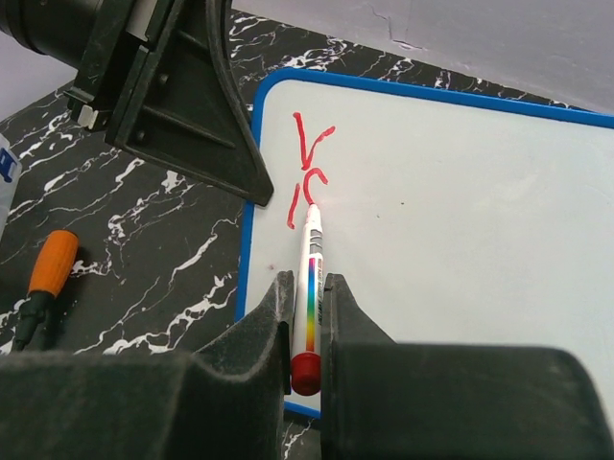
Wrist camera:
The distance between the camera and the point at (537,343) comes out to 22.3 cm.
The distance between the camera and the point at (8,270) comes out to 38.6 cm.
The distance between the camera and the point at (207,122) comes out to 21.5 cm.
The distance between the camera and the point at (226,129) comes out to 21.8 cm.
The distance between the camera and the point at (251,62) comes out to 59.5 cm.
